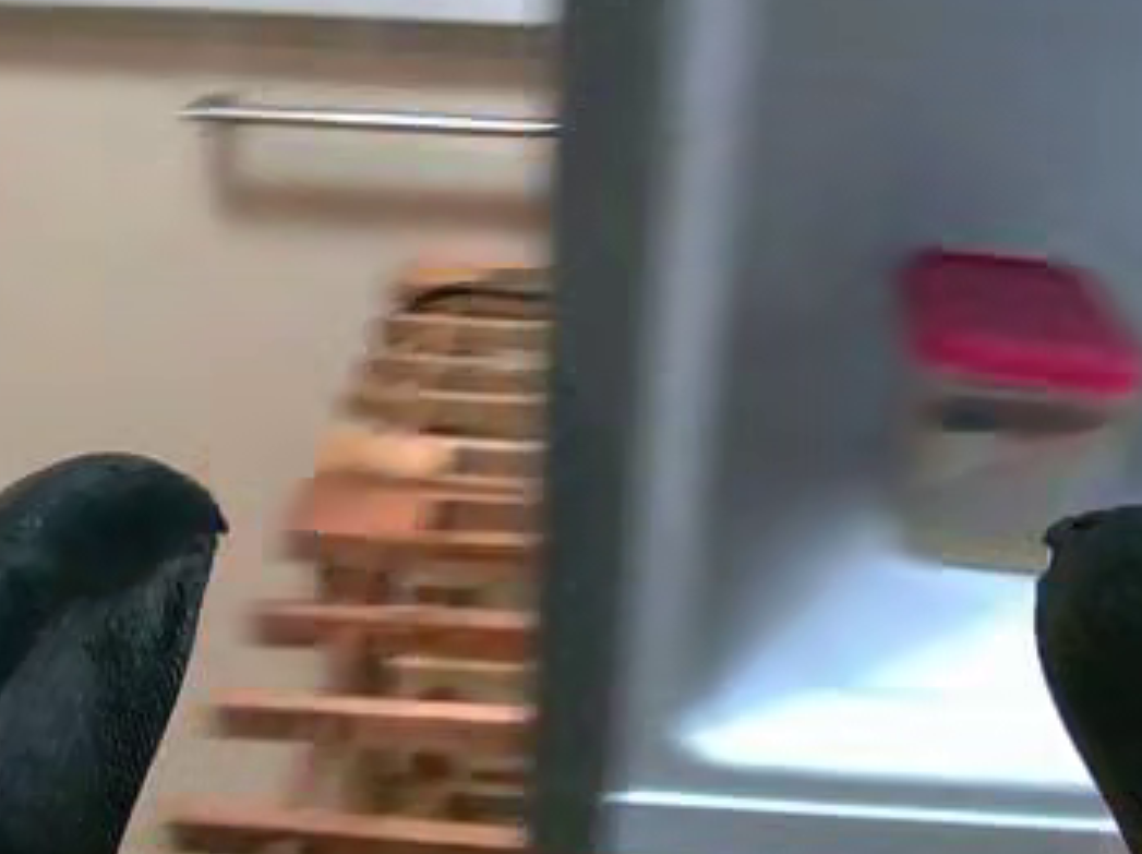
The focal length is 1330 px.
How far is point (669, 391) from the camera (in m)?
0.283
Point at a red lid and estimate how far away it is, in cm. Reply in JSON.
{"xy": [986, 319], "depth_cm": 36.0}
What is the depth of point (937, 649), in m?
0.351
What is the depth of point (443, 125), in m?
0.661
